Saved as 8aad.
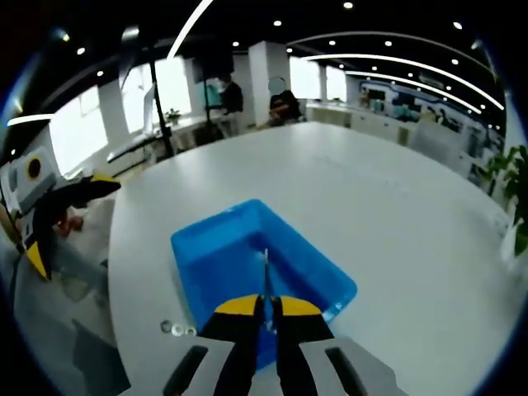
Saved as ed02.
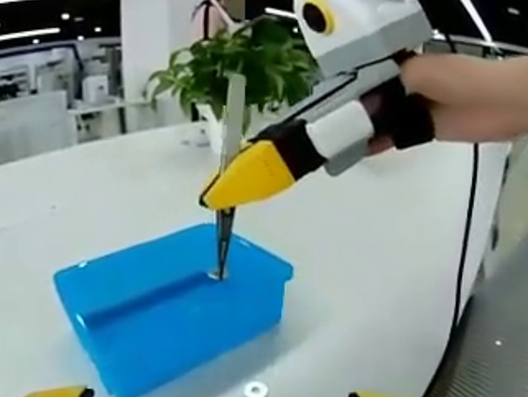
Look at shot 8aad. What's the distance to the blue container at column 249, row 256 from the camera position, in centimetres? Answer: 21.9
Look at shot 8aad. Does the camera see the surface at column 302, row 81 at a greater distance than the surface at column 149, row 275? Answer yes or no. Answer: Yes
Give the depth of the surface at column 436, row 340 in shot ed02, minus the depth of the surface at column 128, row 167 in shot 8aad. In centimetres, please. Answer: -279.0
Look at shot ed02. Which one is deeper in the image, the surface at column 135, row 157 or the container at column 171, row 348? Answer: surface at column 135, row 157
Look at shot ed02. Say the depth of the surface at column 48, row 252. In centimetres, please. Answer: 38.7
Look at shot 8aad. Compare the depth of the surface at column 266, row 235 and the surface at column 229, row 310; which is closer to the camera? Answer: surface at column 229, row 310
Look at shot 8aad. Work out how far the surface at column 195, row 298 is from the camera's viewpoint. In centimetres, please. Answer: 12.9
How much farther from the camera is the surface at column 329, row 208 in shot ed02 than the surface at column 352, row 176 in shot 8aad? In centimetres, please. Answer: 16.0
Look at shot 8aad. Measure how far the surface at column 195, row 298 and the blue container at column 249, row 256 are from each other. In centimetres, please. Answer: 10.0
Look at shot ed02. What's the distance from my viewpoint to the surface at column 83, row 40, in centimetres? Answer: 431.6
